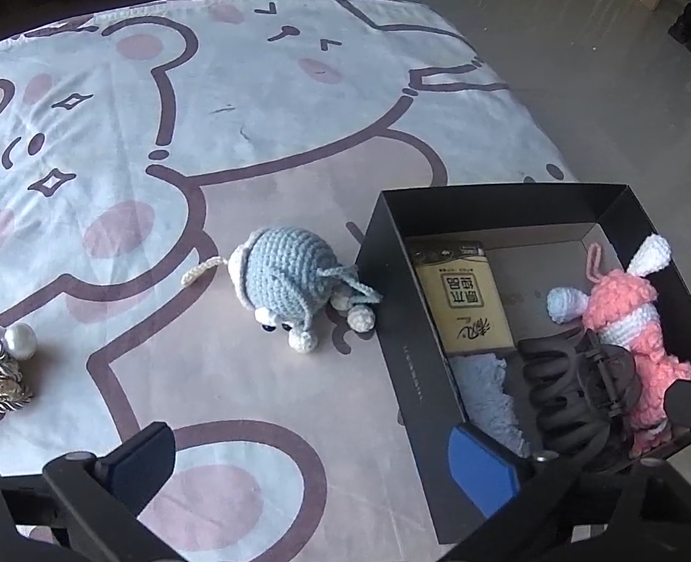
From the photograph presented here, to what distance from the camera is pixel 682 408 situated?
156mm

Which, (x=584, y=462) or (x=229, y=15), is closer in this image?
(x=584, y=462)

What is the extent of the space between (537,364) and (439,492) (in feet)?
0.324

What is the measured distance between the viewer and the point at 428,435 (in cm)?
22.5

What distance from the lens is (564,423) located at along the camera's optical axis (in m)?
0.241

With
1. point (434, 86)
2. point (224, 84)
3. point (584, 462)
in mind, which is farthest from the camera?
point (434, 86)

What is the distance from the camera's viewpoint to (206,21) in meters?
0.429

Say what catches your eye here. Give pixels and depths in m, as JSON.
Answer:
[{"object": "pearl bead", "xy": [20, 341], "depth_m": 0.208}]

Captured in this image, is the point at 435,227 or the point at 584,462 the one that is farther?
the point at 435,227

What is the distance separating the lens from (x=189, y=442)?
22.7cm

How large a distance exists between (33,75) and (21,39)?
82 mm

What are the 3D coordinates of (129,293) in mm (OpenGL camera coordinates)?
(-124, -6, -264)

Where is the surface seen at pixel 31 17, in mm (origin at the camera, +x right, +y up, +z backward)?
(-585, 524, -697)

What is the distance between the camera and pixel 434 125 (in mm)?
394

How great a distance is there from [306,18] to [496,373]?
40.8 centimetres

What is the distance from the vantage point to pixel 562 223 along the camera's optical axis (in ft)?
1.062

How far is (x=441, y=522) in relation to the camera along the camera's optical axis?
0.716 ft

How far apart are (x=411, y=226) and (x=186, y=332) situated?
0.458ft
